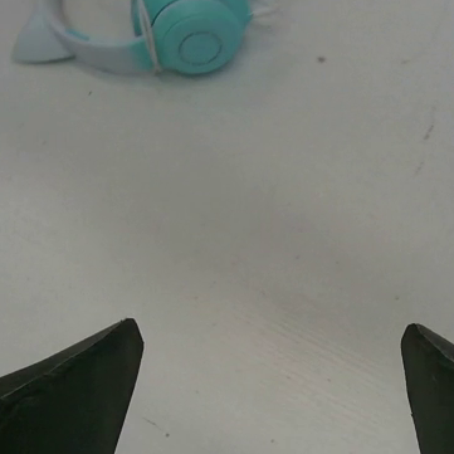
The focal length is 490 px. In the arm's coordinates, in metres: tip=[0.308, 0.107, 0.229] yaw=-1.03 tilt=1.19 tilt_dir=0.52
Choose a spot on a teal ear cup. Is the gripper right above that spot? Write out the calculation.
Teal ear cup: pixel (199, 14)
Going straight down, the gripper lands at: (259, 390)
Gap right in the picture ≈ -0.052 m
Gap up in the picture ≈ 0.257 m
Picture right, in the arm's axes = (cos(yaw), sin(yaw)) = (cos(-1.03), sin(-1.03)) = (0.515, -0.857)
Picture up, in the arm's axes = (-sin(yaw), cos(yaw)) = (0.857, 0.515)
Move = gap right * picture right + gap up * picture up = -0.052 * (0.515, -0.857) + 0.257 * (0.857, 0.515) = (0.193, 0.177) m
Goal = tip + move = (0.308, 0.107) + (0.193, 0.177) = (0.501, 0.284) m
Length of the move = sqrt(0.193^2 + 0.177^2) = 0.262 m
Lined up (within 0.02 m)? 0.262 >= 0.02, so no
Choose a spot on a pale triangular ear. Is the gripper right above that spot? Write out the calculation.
Pale triangular ear: pixel (37, 45)
Going straight down, the gripper lands at: (259, 390)
Gap right in the picture ≈ -0.193 m
Gap up in the picture ≈ 0.273 m
Picture right, in the arm's axes = (cos(yaw), sin(yaw)) = (cos(-1.03), sin(-1.03)) = (0.515, -0.857)
Picture up, in the arm's axes = (-sin(yaw), cos(yaw)) = (0.857, 0.515)
Move = gap right * picture right + gap up * picture up = -0.193 * (0.515, -0.857) + 0.273 * (0.857, 0.515) = (0.135, 0.306) m
Goal = tip + move = (0.308, 0.107) + (0.135, 0.306) = (0.443, 0.413) m
Length of the move = sqrt(0.135^2 + 0.306^2) = 0.334 m
Lined up (within 0.02 m)? 0.334 >= 0.02, so no
